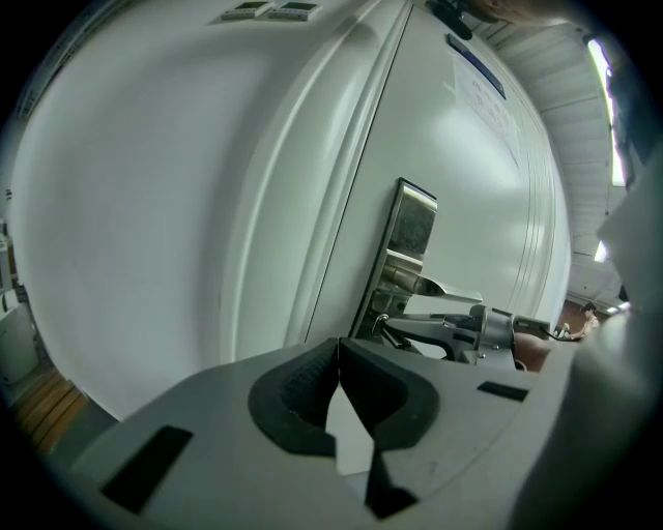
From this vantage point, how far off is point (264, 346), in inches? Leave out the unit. 7.0
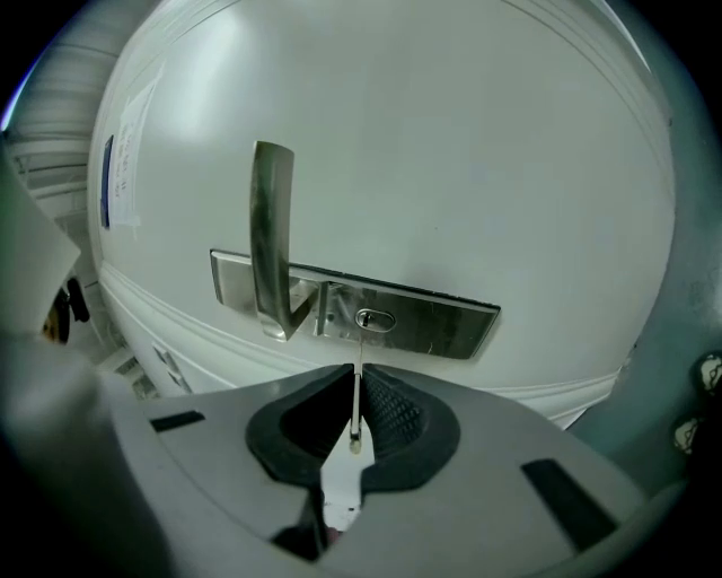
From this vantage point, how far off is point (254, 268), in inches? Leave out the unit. 3.6
